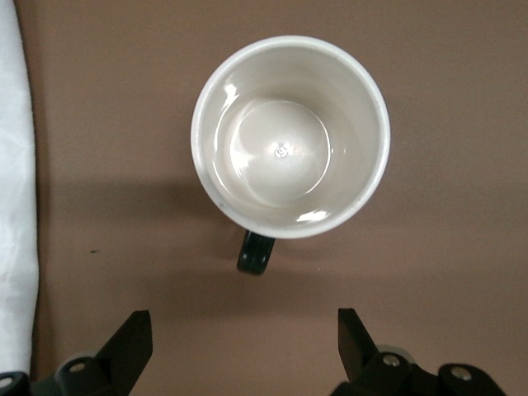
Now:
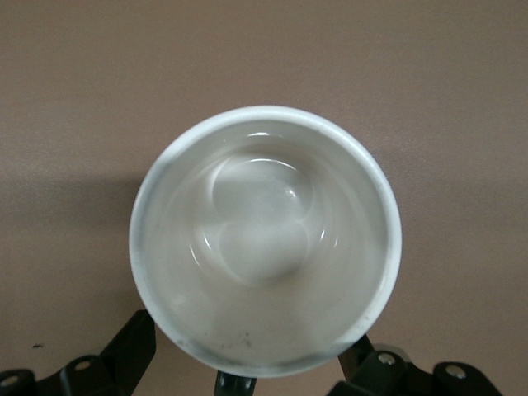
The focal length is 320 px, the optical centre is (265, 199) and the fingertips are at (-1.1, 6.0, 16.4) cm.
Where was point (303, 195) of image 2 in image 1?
[314, 131]
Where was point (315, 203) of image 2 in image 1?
[324, 138]
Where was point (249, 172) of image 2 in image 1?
[269, 112]
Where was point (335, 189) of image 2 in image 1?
[340, 121]
